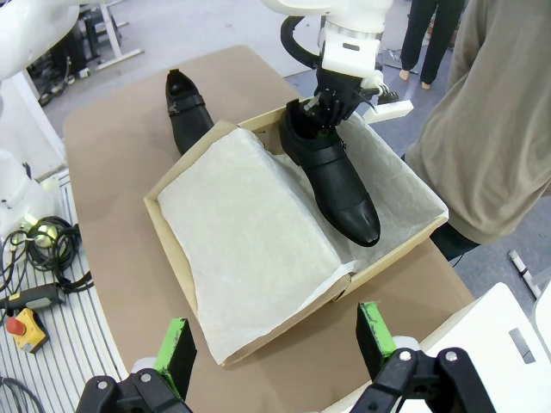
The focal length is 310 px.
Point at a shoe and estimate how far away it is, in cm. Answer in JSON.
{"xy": [343, 200], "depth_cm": 47.3}
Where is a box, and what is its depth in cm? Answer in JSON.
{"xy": [263, 125], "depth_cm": 56.3}
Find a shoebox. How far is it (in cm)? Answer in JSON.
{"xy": [410, 210], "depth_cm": 51.2}
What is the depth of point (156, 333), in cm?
46.7
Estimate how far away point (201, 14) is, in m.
2.98
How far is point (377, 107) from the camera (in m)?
0.37
